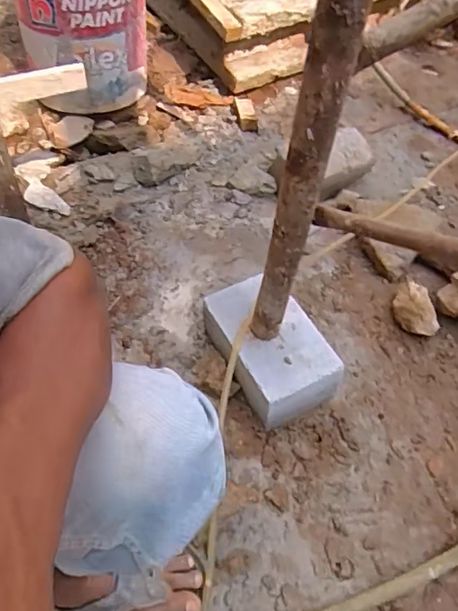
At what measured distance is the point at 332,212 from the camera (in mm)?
545

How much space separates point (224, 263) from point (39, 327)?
66.9 cm

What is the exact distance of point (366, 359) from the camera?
0.860 metres

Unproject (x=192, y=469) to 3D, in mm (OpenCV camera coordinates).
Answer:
(-24, 104, 342)

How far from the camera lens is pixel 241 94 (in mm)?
1199

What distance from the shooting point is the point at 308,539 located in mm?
713

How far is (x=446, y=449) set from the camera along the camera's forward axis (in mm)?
784

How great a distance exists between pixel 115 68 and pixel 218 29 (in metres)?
0.241

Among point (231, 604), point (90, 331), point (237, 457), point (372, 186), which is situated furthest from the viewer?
point (372, 186)

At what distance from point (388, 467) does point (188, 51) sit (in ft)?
3.530

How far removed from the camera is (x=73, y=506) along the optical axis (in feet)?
1.077

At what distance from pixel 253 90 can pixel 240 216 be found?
389 mm

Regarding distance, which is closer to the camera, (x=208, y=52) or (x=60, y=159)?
(x=60, y=159)

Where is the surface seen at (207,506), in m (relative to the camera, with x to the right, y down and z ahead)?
(-0.016, 0.137, 0.367)

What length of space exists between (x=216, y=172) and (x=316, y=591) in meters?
0.767

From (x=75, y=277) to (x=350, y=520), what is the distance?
56.3 cm

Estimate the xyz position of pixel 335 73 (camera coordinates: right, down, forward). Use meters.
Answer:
(0.089, -0.195, 0.415)

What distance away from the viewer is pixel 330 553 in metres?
0.707

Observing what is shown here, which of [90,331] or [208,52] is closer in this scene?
[90,331]

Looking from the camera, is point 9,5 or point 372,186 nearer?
point 372,186

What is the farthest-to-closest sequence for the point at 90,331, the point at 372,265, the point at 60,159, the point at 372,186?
the point at 372,186
the point at 60,159
the point at 372,265
the point at 90,331

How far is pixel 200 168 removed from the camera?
1.081 m

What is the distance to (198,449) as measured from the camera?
34.2cm
